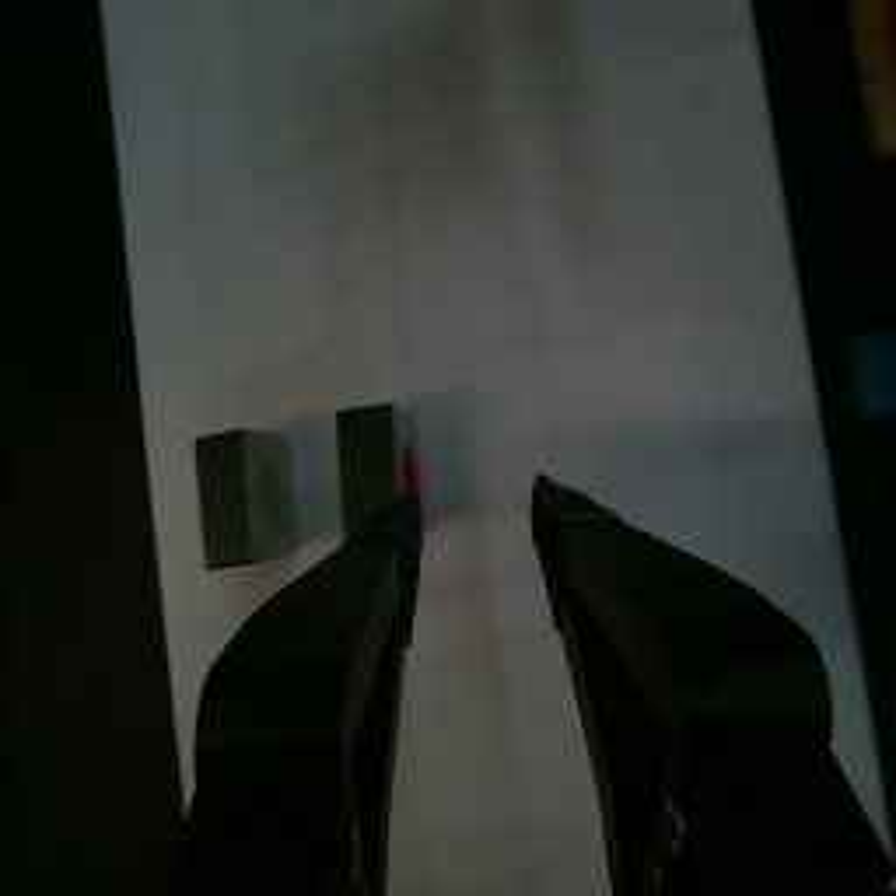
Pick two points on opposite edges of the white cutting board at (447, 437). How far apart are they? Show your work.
Real size ≈ 27.7 cm
Endpoints: (151, 468), (813, 401)
Size in pixels = sqrt((813 - 151)^2 + (468 - 401)^2) = 665 px
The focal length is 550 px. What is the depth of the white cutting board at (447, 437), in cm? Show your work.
Distance = focal length * real size / size in pixels = 550 * 27.7 / 665 = 22.9 cm
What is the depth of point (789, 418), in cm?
20.5
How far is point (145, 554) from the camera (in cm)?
25.1
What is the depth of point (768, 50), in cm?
21.7
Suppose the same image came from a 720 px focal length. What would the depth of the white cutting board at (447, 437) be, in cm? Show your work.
Distance = focal length * real size / size in pixels = 720 * 27.7 / 665 = 30.0 cm
